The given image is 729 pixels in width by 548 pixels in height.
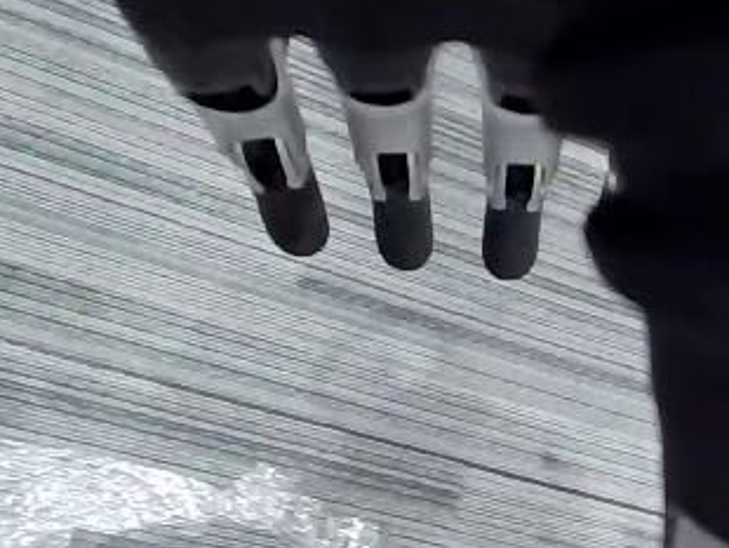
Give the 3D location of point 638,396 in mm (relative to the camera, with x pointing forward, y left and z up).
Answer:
(622, -252, -110)

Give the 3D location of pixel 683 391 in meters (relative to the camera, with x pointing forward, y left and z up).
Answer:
(0.058, -0.027, -0.010)

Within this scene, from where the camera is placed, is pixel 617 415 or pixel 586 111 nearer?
pixel 586 111

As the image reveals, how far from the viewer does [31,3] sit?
66.4cm

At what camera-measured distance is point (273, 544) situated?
556mm

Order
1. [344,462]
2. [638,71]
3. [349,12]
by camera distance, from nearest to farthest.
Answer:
[638,71] → [349,12] → [344,462]

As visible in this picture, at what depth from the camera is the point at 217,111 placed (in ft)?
0.465

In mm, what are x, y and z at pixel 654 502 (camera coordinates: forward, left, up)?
(595, -262, -204)

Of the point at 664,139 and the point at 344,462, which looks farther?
the point at 344,462

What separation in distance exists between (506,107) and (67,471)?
52.5 centimetres

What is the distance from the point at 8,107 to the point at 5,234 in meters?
0.101

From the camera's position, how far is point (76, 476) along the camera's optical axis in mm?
559

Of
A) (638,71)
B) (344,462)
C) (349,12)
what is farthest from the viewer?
(344,462)

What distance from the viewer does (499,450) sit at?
595 mm

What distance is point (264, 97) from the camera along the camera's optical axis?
0.449 feet

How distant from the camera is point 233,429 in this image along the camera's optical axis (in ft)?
1.903

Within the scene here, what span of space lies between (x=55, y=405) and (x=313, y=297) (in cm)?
21.0

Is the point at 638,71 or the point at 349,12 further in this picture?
the point at 349,12

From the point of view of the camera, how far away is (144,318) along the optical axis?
1.967 feet

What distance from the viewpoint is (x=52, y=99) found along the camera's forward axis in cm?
64.3

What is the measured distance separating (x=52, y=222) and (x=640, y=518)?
0.544m

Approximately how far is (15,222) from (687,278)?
630mm

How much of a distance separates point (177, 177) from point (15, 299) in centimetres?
15.4
